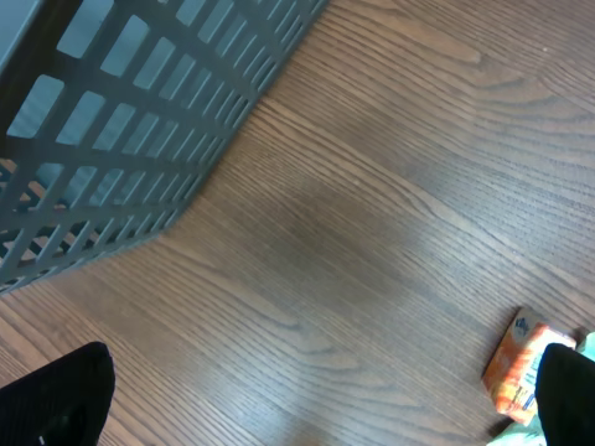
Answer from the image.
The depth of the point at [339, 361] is 37 centimetres.
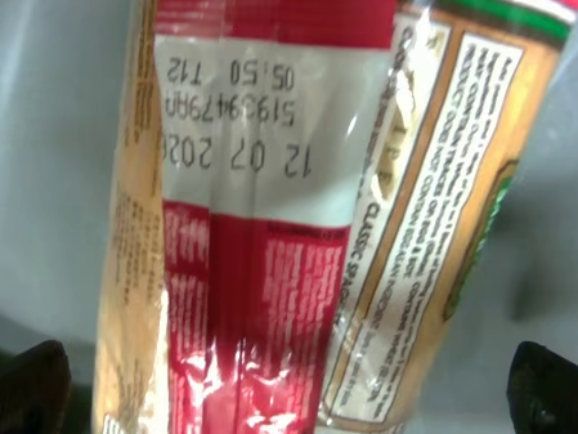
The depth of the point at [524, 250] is 10 centimetres.
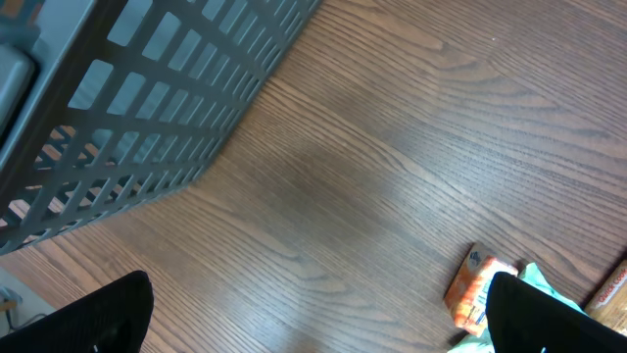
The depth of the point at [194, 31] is 20 centimetres.
